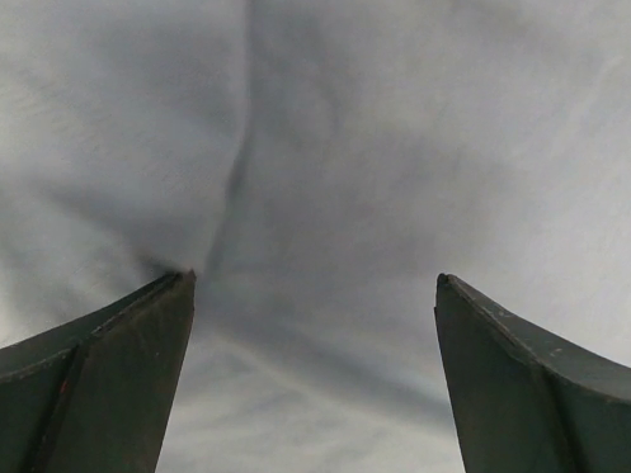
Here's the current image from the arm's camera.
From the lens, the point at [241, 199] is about 154 mm away.
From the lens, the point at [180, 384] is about 181 mm away.
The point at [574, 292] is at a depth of 206 mm.
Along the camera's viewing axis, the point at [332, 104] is 147 mm out.
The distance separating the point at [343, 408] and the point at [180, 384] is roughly 67 mm.
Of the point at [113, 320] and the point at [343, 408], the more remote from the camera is the point at [343, 408].
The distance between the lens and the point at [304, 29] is 136 mm.
